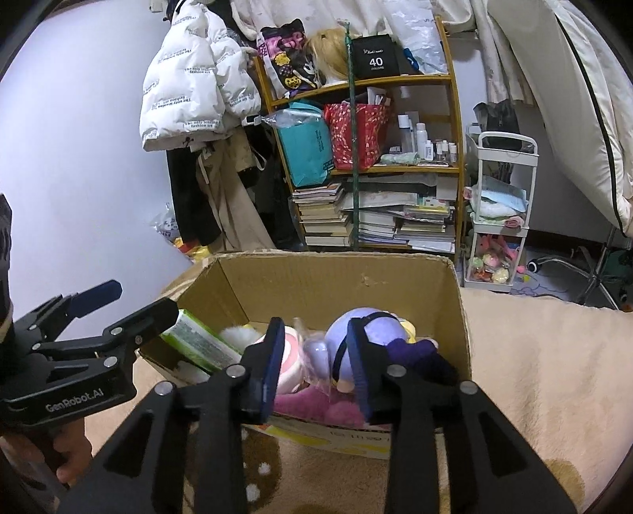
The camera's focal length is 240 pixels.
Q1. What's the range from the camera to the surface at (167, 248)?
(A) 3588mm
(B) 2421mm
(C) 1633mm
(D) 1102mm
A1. D

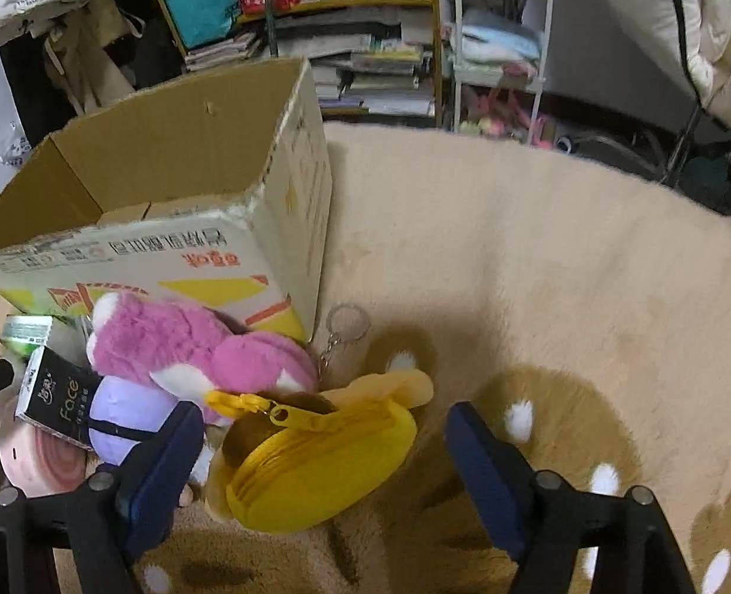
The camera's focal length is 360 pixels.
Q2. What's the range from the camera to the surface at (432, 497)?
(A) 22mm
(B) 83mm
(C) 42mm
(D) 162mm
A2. D

